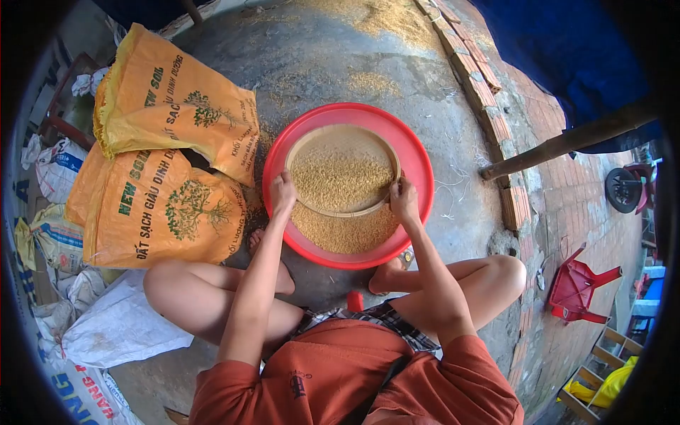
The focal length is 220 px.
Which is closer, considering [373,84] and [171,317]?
[171,317]

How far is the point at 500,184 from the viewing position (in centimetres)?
70.8

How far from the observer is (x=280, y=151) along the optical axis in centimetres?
57.9

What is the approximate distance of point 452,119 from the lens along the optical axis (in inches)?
29.83

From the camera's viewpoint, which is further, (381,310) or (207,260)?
(207,260)

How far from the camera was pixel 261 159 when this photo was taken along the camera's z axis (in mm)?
706

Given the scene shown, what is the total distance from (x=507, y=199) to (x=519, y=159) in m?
0.230

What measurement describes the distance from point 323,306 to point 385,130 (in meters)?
0.595

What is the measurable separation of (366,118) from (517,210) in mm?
672

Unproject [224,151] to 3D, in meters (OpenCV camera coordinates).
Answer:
(-0.352, -0.185, 0.591)

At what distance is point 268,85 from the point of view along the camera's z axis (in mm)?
737

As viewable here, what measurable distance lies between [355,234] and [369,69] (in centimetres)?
68.3

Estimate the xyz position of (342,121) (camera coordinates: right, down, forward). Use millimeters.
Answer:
(13, -264, 597)

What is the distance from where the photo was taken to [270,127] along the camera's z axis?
2.343ft

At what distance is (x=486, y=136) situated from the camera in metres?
0.725

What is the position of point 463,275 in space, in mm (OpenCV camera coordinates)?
(252, 128, 373)

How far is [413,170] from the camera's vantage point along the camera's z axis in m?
0.638

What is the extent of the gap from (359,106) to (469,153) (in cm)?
49.6

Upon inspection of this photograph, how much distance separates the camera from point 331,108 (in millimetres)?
596

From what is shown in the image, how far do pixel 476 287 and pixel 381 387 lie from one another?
0.858 feet

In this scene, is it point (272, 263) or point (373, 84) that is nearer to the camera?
point (272, 263)

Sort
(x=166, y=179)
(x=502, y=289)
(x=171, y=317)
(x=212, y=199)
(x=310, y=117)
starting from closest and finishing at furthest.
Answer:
(x=171, y=317)
(x=502, y=289)
(x=166, y=179)
(x=212, y=199)
(x=310, y=117)

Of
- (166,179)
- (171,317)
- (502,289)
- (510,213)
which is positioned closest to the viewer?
(171,317)
